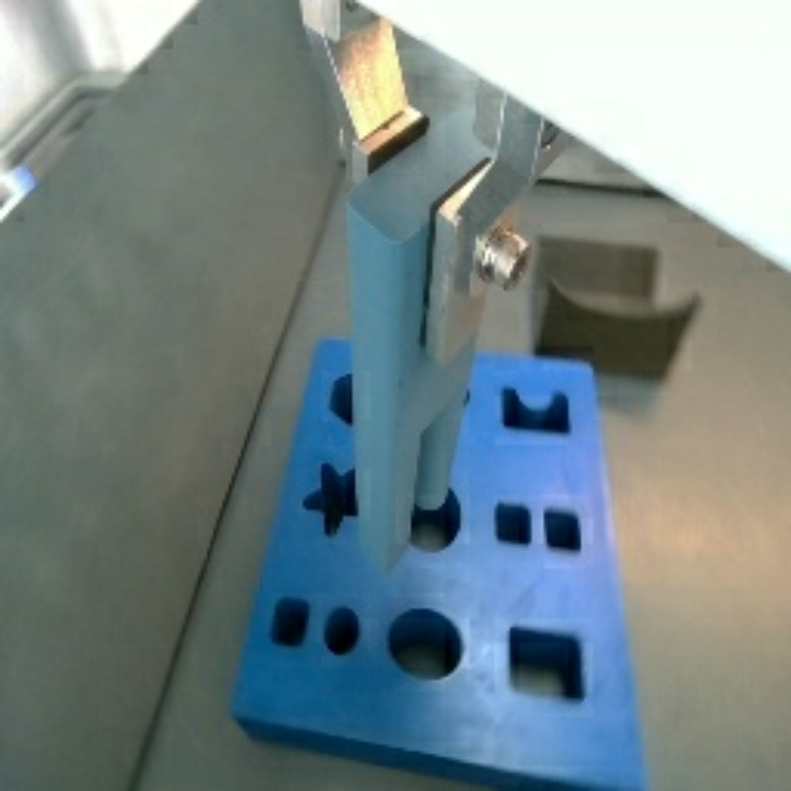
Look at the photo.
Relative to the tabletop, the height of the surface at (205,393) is 4.1 centimeters.
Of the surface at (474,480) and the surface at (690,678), the surface at (474,480) is higher.
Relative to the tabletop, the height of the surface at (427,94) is 5.7 centimeters.
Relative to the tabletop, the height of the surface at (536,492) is 4.9 centimeters.
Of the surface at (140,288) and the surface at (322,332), the surface at (140,288) is higher.
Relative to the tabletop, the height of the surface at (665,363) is 1.7 centimeters.
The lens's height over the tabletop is 34.7 centimeters.
